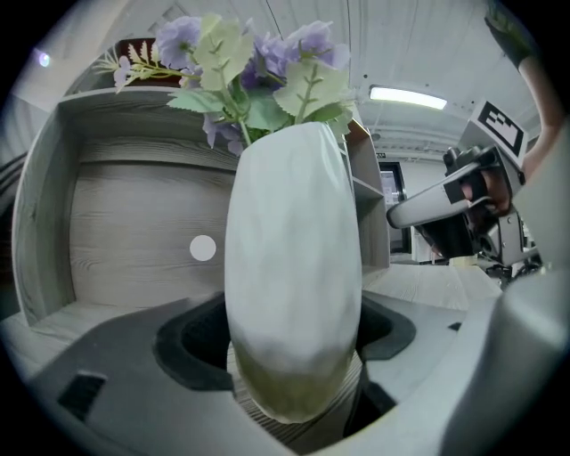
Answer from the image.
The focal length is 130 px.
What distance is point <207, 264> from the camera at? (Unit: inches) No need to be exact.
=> 9 in
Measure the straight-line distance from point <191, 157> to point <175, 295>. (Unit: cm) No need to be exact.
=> 28 cm
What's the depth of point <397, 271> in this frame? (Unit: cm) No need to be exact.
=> 37 cm
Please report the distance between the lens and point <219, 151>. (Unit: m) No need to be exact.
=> 0.25 m
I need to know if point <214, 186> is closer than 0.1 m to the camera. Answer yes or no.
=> no
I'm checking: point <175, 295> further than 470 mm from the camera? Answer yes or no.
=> no
